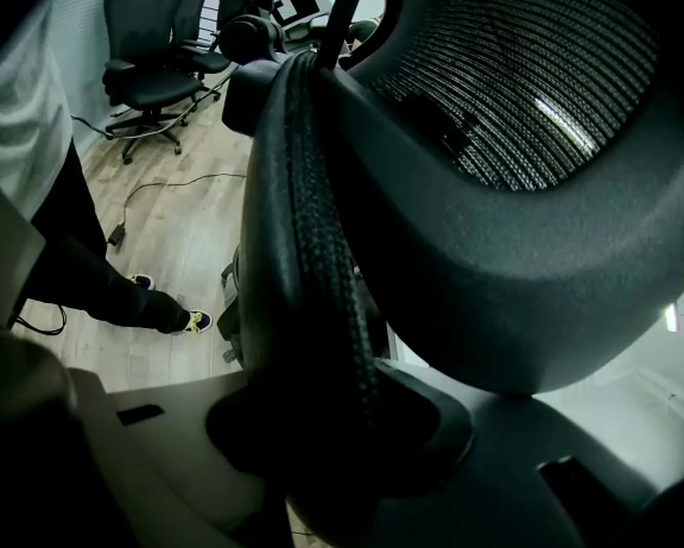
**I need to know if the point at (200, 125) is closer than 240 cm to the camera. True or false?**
true

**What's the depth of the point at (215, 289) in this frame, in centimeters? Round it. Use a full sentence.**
Measured from the camera, the point at (215, 289) is 87 cm away.

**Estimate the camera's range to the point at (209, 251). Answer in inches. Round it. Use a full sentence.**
The depth of the point at (209, 251) is 36 in.

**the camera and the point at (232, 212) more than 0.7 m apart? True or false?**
true

